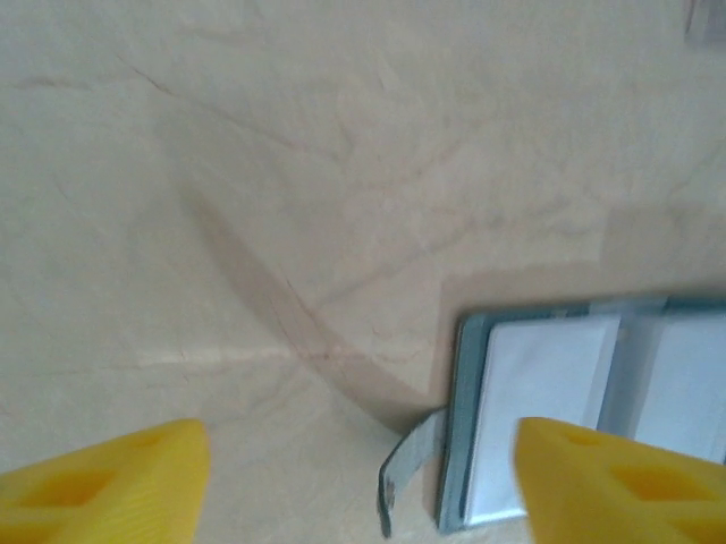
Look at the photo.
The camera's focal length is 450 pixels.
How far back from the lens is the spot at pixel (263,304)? around 14.5 centimetres
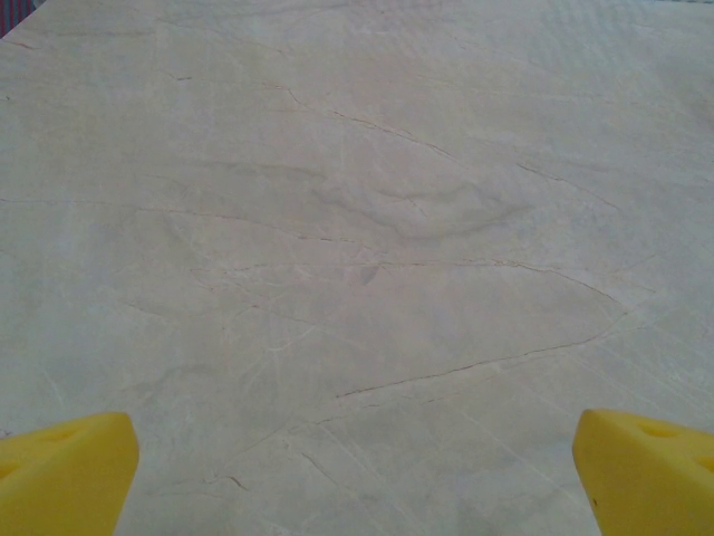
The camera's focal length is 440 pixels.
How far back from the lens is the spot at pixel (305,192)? around 20.3 centimetres
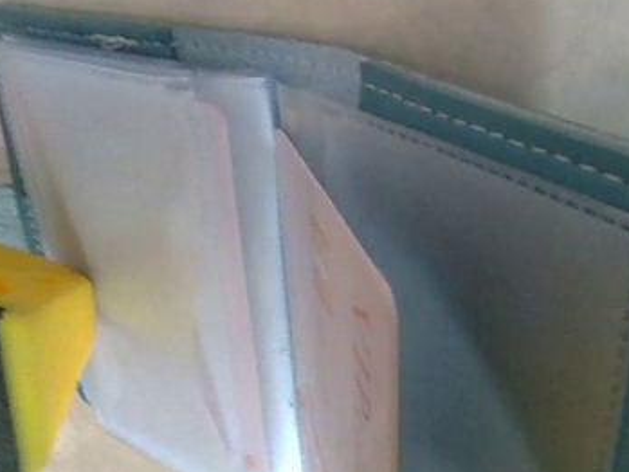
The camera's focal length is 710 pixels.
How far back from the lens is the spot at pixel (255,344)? around 12.9 centimetres
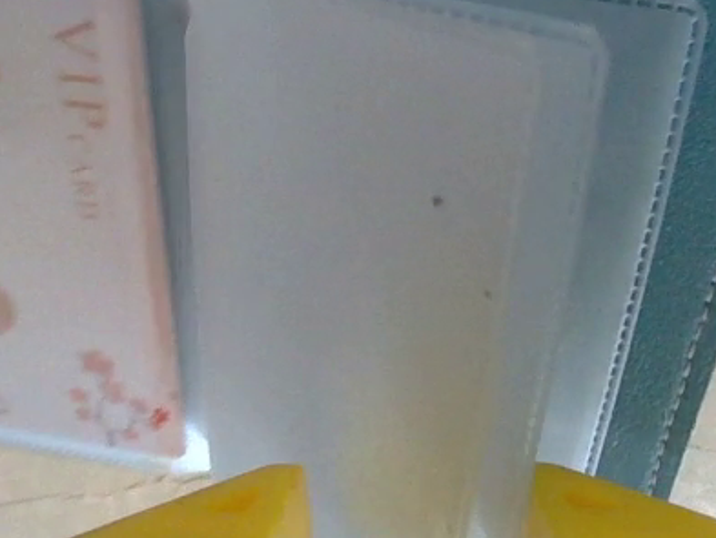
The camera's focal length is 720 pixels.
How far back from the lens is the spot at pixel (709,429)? around 12.4 centimetres
